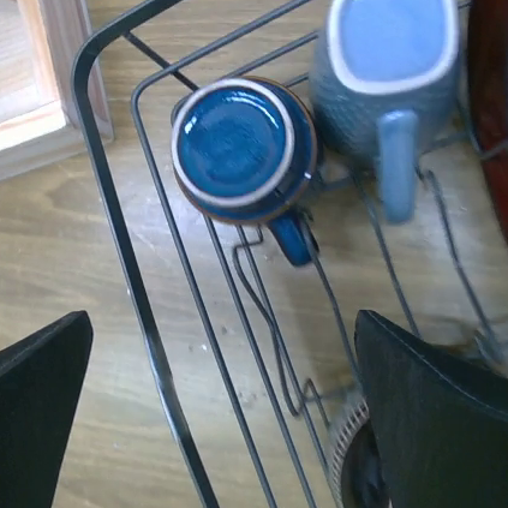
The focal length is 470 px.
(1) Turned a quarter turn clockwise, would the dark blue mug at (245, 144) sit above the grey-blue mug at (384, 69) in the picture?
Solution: yes
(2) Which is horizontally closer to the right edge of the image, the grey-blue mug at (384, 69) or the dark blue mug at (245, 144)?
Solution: the grey-blue mug
